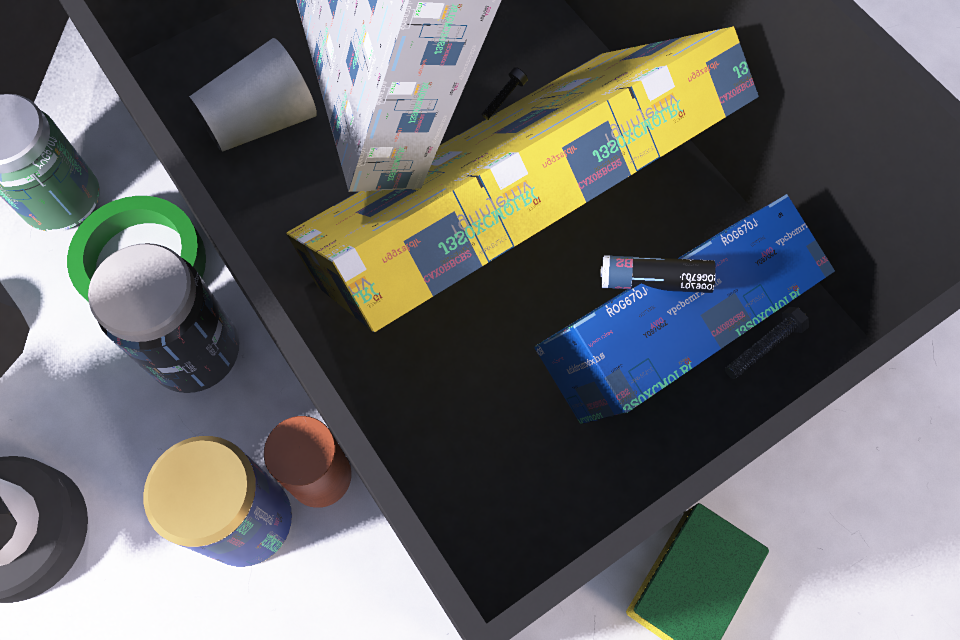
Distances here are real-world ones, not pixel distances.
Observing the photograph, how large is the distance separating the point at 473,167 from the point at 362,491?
250 millimetres

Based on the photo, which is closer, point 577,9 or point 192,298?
point 192,298

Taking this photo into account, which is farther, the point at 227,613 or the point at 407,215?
the point at 227,613

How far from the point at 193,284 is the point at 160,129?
0.381 ft

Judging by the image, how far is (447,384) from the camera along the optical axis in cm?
65.6

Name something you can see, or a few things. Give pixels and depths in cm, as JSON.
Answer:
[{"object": "cup", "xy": [254, 98], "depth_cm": 68.0}, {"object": "cylinder", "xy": [307, 461], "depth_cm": 55.2}]

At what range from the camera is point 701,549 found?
0.579 metres

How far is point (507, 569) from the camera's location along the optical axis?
0.606 meters

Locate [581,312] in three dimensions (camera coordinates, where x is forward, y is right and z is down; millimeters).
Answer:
(679, 81, -6)

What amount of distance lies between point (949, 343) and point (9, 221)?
0.766m

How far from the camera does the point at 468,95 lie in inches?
29.72

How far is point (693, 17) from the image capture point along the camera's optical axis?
0.646 metres

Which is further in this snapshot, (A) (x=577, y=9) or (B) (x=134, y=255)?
(A) (x=577, y=9)

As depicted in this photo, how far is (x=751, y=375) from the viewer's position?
2.170ft

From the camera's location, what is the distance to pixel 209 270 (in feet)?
2.271

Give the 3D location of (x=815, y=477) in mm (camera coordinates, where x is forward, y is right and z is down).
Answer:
(636, 249, 117)

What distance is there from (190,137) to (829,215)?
52.4 centimetres

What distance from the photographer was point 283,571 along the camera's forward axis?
1.989ft
